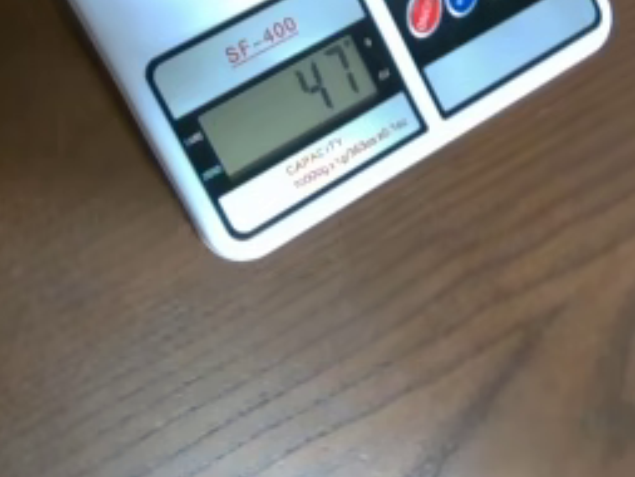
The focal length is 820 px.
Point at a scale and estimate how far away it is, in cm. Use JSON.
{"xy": [327, 13], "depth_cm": 23.2}
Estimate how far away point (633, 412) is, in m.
0.264
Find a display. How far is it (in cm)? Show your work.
Position in the image: (322, 84)
Opposite edges: (212, 148), (363, 63)
Size in the image = sqrt((363 - 212)**2 + (148 - 63)**2) = 173 px
Actual size ~ 5.1 cm
Depth = focal length * actual size / size in the image = 820 * 5.1 / 173 = 24.2 cm
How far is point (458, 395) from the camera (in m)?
0.250
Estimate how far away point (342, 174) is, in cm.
23.3
